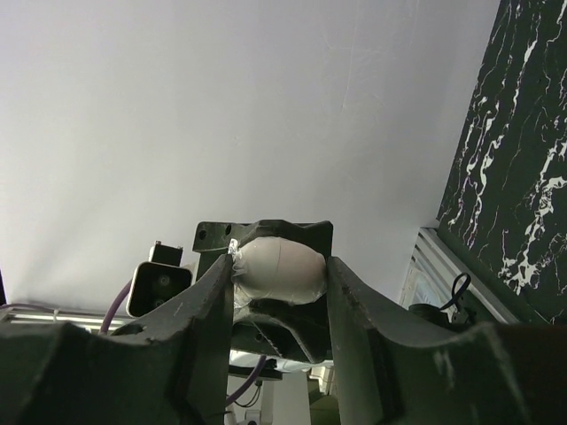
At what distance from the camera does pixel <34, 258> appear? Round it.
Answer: 77 cm
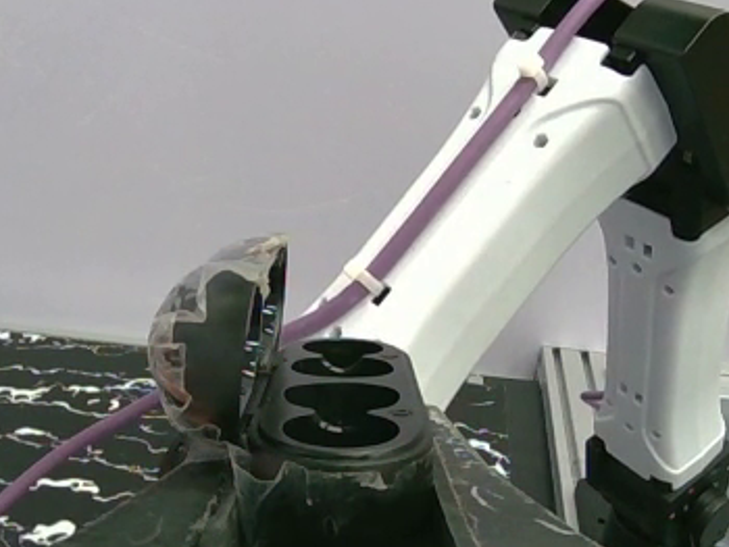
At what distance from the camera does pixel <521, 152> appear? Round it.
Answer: 29 cm
